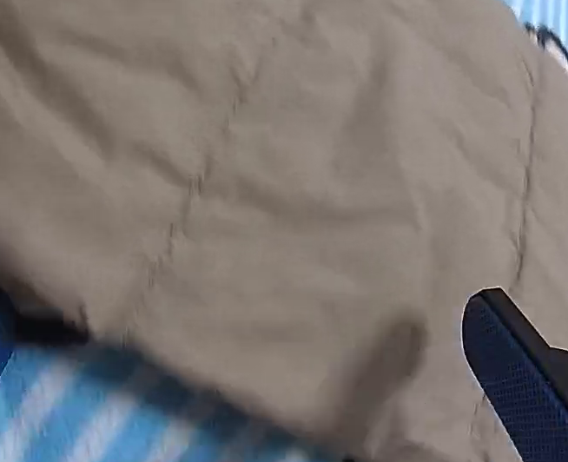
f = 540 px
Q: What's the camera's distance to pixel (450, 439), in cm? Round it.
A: 13
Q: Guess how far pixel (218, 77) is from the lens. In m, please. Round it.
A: 0.10
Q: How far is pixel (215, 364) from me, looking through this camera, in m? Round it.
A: 0.10
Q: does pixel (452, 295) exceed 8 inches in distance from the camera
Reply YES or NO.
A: NO
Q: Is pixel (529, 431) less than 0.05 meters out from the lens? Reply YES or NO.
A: NO
